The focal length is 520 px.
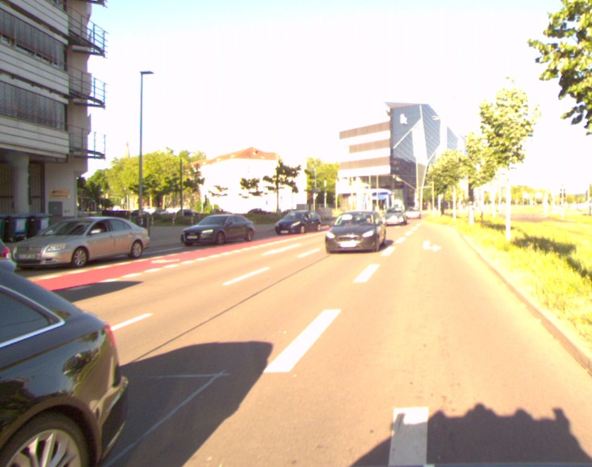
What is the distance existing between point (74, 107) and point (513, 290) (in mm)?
33350

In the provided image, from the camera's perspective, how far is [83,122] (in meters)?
36.3

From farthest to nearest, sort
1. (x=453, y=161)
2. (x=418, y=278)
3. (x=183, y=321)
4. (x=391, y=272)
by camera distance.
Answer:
(x=453, y=161) → (x=391, y=272) → (x=418, y=278) → (x=183, y=321)

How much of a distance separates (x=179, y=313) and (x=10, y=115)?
22.1m

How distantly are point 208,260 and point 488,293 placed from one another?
11.4 metres

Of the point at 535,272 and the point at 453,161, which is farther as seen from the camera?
the point at 453,161

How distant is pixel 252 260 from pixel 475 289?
9322 mm

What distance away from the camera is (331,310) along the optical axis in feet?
28.5

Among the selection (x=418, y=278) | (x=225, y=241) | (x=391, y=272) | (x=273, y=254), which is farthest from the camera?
(x=225, y=241)

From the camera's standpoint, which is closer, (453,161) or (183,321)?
(183,321)

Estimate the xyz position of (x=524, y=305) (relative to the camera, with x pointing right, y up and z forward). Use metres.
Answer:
(3.47, -1.11, 7.26)

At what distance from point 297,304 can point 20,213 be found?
23886 millimetres

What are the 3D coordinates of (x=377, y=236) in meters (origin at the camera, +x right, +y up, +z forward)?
(2.91, -0.11, 17.41)

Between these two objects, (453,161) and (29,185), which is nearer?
(29,185)

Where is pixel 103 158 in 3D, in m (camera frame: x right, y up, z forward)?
(-11.26, 4.78, 36.64)

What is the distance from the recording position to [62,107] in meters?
31.7

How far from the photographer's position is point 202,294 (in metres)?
11.4

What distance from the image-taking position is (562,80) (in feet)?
21.0

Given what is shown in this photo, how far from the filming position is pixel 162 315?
9.42 metres

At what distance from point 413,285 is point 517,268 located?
241 centimetres

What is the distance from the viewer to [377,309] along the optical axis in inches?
333

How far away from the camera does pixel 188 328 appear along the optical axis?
27.0ft

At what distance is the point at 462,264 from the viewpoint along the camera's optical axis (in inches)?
531
